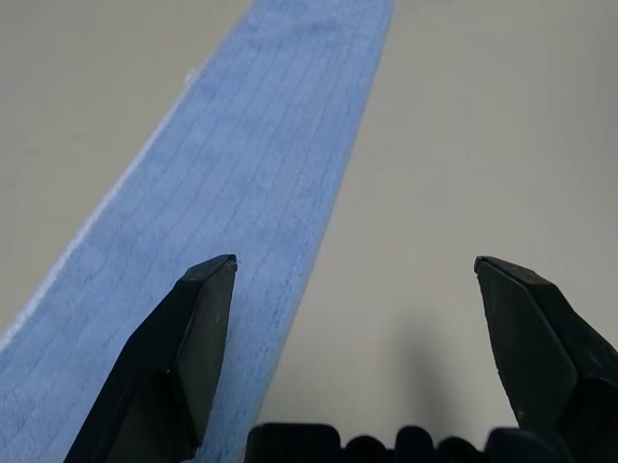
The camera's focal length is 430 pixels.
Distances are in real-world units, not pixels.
What distance separates the spot at (407, 439) from the spot at (291, 110)? Roughly is fine. Write numbers in words.
two hundred twenty-five millimetres
quick q: the spot at (407, 439) farther from cam than the spot at (381, 239)? Write 1 for yes and 0 for no.
0
What is the depth value of the spot at (370, 256)? Roughly is fine. Write numbers in words.
two hundred three millimetres
Compare the depth of the spot at (291, 110) and the spot at (22, 73); which is closer to the camera?
the spot at (291, 110)
In this image, which is closer: the spot at (42, 273) or the spot at (110, 446)?
the spot at (110, 446)
